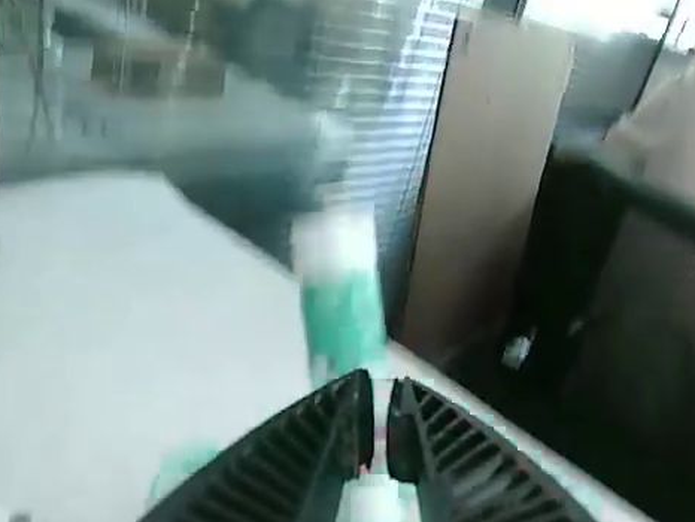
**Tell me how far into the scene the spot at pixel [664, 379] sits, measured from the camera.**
About 28.9 inches

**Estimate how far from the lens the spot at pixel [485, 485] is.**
About 3.9 inches

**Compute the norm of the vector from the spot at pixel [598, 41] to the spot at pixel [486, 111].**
About 18.1 inches

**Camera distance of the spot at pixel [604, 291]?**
About 30.8 inches

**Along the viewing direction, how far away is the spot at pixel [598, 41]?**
About 57.3 inches

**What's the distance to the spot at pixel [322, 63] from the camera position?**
About 38.8 inches

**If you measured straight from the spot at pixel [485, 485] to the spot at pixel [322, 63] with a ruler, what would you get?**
About 37.2 inches

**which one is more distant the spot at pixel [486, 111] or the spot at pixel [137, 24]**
The spot at pixel [486, 111]

